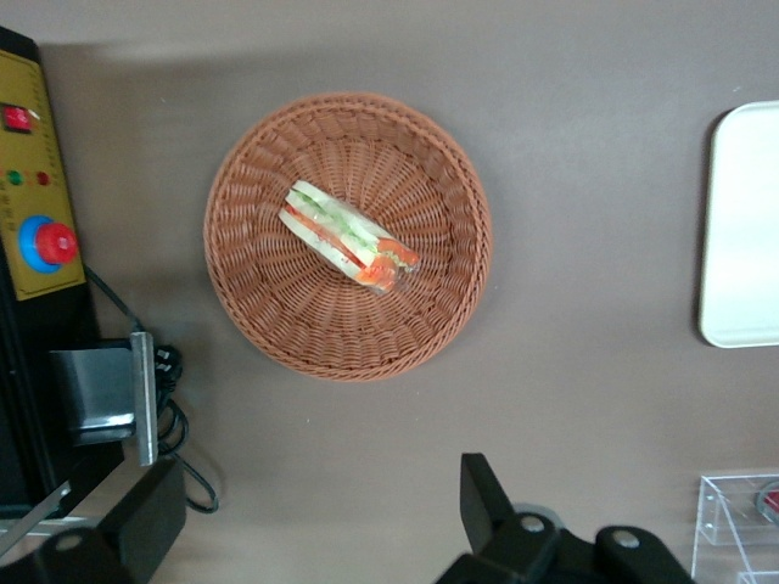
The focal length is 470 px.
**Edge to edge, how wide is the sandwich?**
0.052 meters

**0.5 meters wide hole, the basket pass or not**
Yes

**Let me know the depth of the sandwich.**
0.423 meters

